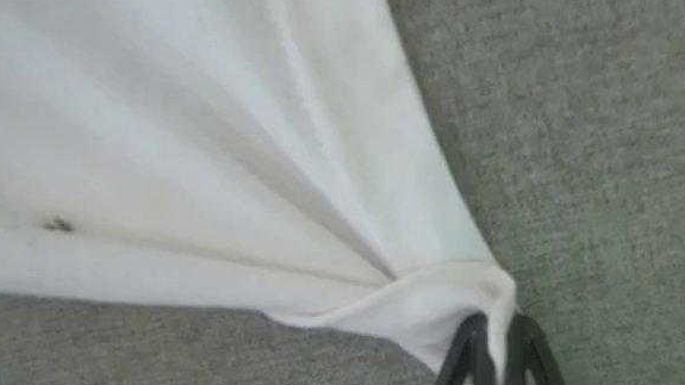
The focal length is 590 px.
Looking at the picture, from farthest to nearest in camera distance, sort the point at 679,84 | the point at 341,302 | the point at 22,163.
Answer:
the point at 22,163
the point at 341,302
the point at 679,84

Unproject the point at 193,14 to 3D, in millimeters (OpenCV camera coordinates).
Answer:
(-25, -31, 116)

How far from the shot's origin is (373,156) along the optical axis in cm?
10.7

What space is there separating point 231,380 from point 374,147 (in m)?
0.055

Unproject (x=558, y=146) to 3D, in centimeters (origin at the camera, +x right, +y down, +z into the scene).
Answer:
(3.6, -0.8, 9.5)

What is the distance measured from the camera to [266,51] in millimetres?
112

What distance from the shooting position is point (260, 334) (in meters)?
0.119

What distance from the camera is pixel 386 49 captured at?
0.107 metres

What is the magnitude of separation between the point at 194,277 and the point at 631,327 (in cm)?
8.0

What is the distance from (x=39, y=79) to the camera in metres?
0.127

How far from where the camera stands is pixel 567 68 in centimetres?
9.4

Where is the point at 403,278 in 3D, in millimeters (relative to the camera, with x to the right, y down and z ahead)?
(10, 15, 104)

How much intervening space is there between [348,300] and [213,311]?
0.029 meters

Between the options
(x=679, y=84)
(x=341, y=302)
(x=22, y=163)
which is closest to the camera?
(x=679, y=84)

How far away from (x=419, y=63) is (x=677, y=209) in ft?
0.166

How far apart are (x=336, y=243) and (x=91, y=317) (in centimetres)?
5.5

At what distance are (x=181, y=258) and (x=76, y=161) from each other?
2.8 cm

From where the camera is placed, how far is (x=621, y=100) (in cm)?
9.1

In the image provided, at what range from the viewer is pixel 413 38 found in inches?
4.07

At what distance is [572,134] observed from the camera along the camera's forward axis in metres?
0.095

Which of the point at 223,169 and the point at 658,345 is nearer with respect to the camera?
the point at 658,345

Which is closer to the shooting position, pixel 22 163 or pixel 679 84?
pixel 679 84

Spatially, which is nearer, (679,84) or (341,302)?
(679,84)
